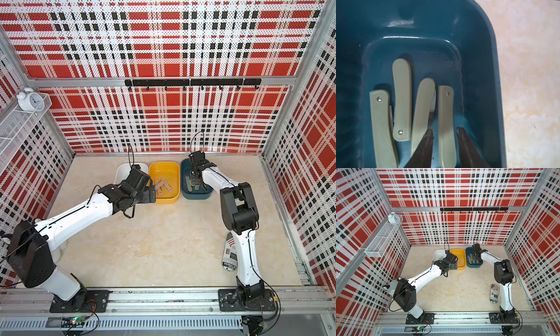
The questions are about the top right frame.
The scene depth at the outermost sage knife at [446, 104] is 5.1 inches.
The distance from the camera to the spot at pixel [454, 130] is 5.4 inches.
The distance separating the spot at pixel [445, 57] and the outermost sage knife at [446, 104] is roughly 2.6 inches.
Between the spot at pixel [551, 41] and the spot at pixel [546, 117], the distance is 5.4 inches.
Ranking the spot at pixel [551, 41] and the spot at pixel [413, 91] by depth, the farther comes out as the spot at pixel [551, 41].
Relative to the camera, the spot at pixel [377, 102] sits at a depth of 4.4 inches.
The z-distance from the camera to the spot at pixel [426, 116] is 5.0 inches.
Between the spot at pixel [445, 57] and the spot at pixel [546, 117], the object deeper in the scene is the spot at pixel [546, 117].
